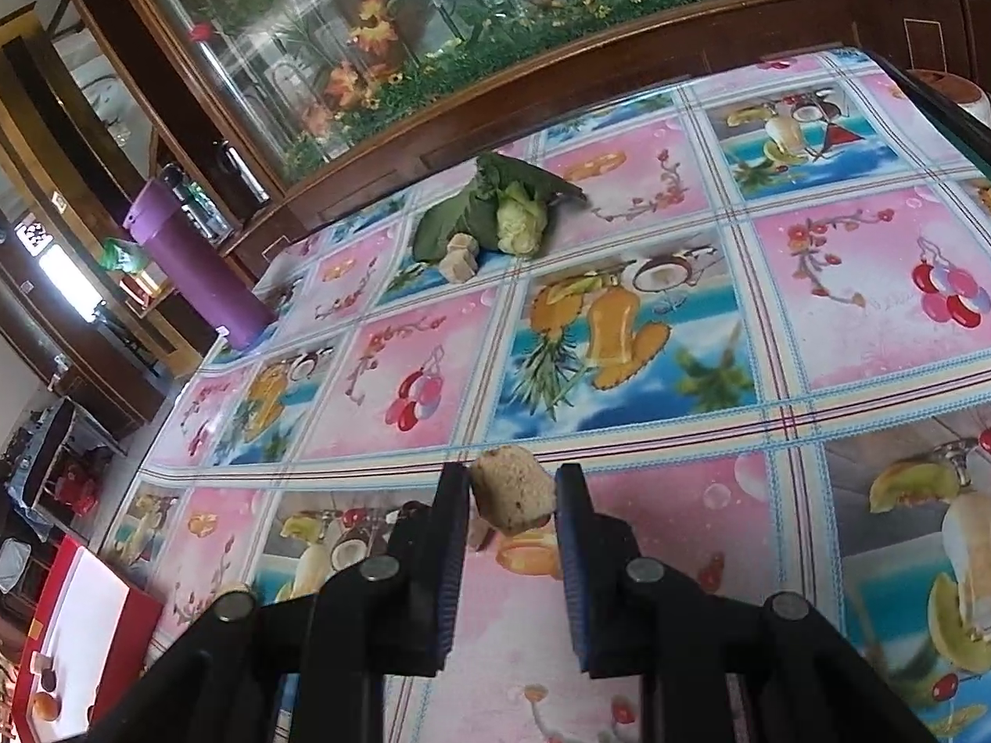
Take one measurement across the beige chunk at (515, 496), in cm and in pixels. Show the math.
True size ≈ 2.3 cm
Edges: (501, 446), (525, 530)
Apparent size = √((525 − 501)² + (530 − 446)²) = 87 px
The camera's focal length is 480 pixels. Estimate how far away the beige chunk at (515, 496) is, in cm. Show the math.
Depth = focal length × true size ÷ apparent size = 480 × 2.3 ÷ 87 = 12.7 cm
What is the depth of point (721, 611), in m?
0.070
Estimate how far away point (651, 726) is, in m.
0.047
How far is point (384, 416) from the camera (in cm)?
27.8
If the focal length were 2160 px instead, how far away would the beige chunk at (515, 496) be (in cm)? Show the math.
Depth = focal length × true size ÷ apparent size = 2160 × 2.3 ÷ 87 = 57.1 cm
